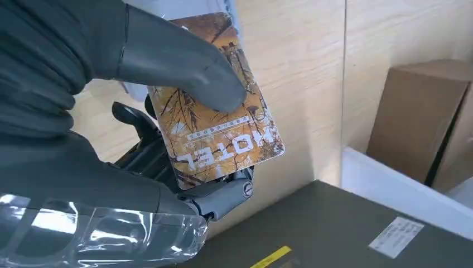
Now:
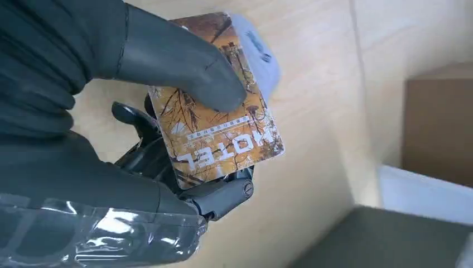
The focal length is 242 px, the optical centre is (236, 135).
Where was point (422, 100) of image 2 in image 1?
[399, 91]
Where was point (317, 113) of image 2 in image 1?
[288, 89]
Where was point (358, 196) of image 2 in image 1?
[319, 173]
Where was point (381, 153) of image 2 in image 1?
[349, 135]
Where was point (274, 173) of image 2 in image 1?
hidden
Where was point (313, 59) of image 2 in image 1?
[293, 33]
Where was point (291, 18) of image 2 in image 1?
out of view
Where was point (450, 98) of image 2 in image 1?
[423, 95]
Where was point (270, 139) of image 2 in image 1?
moved
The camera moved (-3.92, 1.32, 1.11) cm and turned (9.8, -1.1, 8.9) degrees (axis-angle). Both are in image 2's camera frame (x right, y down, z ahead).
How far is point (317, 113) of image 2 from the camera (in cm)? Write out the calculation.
In image 1: (288, 89)
Lens distortion: small
With the camera's turn undone = (288, 89) rotated by (-9.8, 1.1, -8.9) degrees = (287, 123)
Disparity in x = 287 - 317 = -30 px
Pixels from centre = 287 - 236 = 51 px
Depth = (focal length × move right - pixels from centre × move ahead) / disparity = (242 × (-3.92) - 51 × 1.11) / (-30) = (-948.64 - 56.61) / (-30) = -1005.25 / (-30) = 33.5 cm
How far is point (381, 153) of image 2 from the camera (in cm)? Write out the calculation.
In image 1: (349, 135)
Lens distortion: small
With the camera's turn undone = (349, 135) rotated by (-9.8, 1.1, -8.9) degrees = (358, 158)
Disparity in x = 358 - 381 = -23 px
Pixels from centre = 358 - 236 = 122 px
Depth = (focal length × move right - pixels from centre × move ahead) / disparity = (242 × (-3.92) - 122 × 1.11) / (-23) = (-948.64 - 135.42) / (-23) = -1084.06 / (-23) = 47.1 cm
